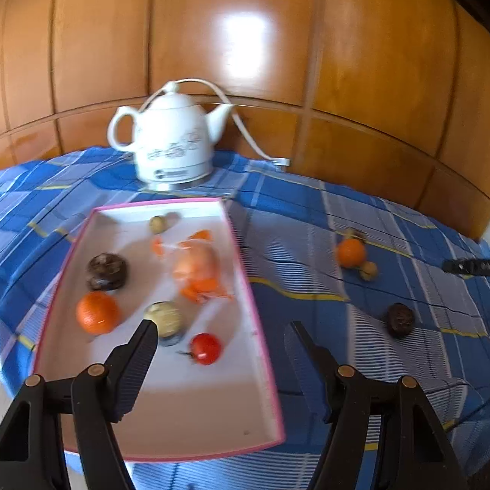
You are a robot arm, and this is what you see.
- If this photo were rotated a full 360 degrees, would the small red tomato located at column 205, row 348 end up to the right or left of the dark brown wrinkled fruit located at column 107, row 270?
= right
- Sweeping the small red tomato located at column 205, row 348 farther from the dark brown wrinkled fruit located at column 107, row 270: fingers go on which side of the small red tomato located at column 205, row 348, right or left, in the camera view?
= left
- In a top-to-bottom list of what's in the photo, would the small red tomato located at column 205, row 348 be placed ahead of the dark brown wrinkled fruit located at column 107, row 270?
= no
